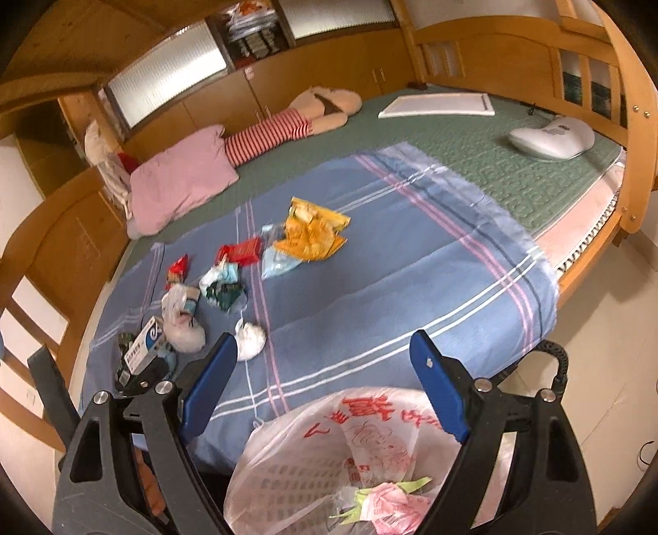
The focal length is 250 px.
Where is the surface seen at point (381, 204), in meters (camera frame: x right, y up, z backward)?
(0.109, 0.123, -0.482)

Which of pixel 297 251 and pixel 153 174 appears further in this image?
pixel 153 174

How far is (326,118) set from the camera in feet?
3.272

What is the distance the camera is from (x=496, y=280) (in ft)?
0.936

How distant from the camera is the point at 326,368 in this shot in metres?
0.288

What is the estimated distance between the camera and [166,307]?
376 mm

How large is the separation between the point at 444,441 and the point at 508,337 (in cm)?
16.1

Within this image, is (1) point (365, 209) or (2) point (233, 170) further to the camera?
(2) point (233, 170)

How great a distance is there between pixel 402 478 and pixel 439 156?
2.226 ft

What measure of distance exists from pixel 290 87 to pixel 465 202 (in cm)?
130.5

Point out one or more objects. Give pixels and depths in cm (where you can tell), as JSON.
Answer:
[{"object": "pink printed wrapper", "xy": [395, 503]}, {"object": "white trash bag", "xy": [329, 452], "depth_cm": 25.5}]

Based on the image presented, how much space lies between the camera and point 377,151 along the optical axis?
2.081ft

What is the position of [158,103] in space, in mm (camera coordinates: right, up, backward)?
(-1021, 996, -1044)

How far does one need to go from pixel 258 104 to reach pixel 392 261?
1.348 meters

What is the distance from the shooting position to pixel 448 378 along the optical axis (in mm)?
76

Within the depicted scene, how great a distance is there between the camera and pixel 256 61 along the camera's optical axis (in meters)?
1.073

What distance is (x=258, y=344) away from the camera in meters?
0.326

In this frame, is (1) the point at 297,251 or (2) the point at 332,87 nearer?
(1) the point at 297,251
